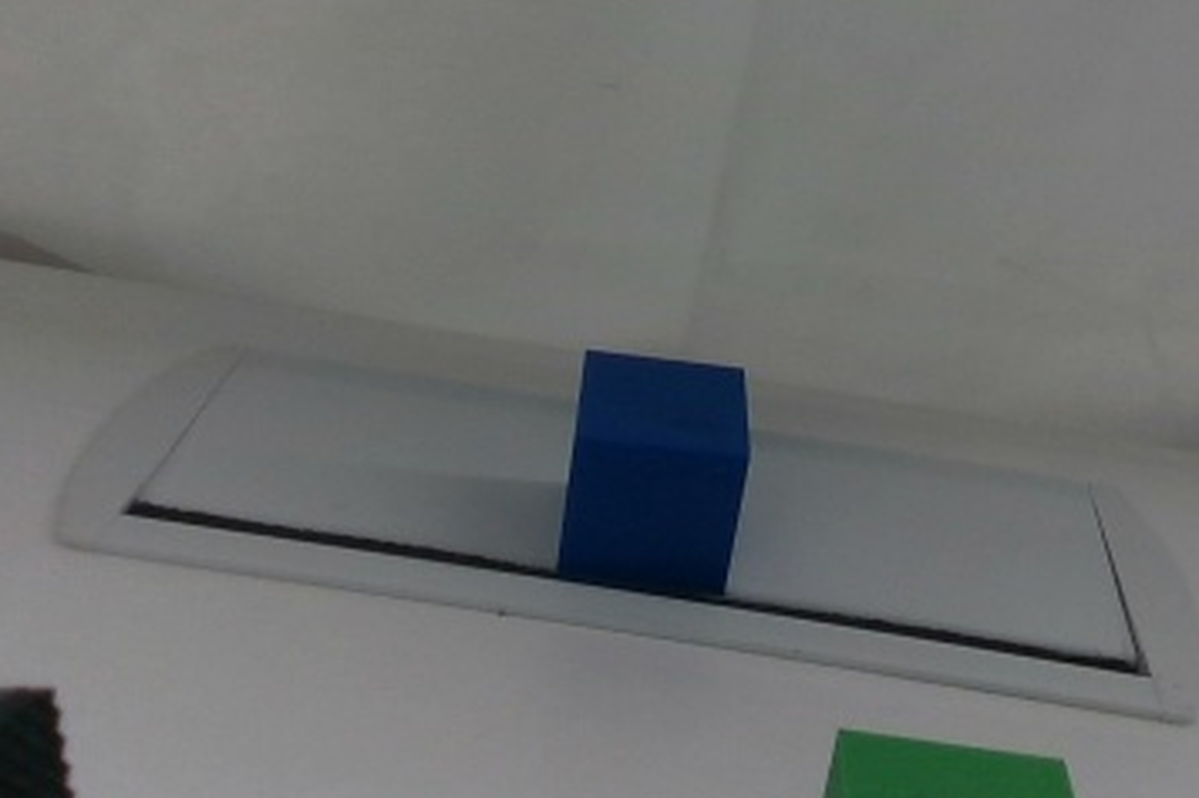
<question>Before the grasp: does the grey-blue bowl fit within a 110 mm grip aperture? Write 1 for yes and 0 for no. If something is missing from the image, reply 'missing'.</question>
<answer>missing</answer>
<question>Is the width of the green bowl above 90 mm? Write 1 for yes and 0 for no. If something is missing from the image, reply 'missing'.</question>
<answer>missing</answer>
